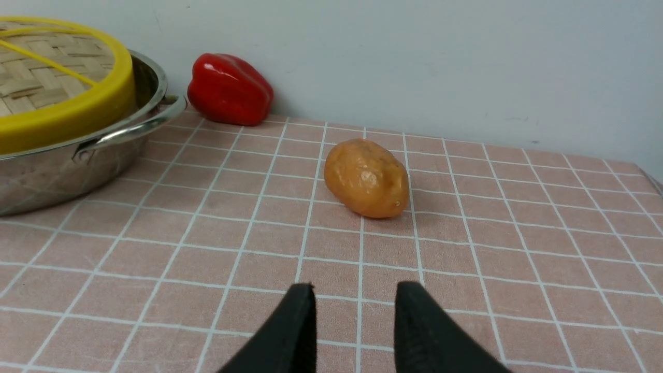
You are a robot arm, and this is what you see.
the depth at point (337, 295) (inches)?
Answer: 13.5 in.
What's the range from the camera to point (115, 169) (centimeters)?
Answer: 41.2 cm.
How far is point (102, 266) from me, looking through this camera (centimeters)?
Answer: 34.5 cm.
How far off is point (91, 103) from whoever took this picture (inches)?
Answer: 14.9 in.
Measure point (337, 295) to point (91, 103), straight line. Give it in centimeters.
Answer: 24.9 cm.
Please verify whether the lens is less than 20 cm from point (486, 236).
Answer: No.
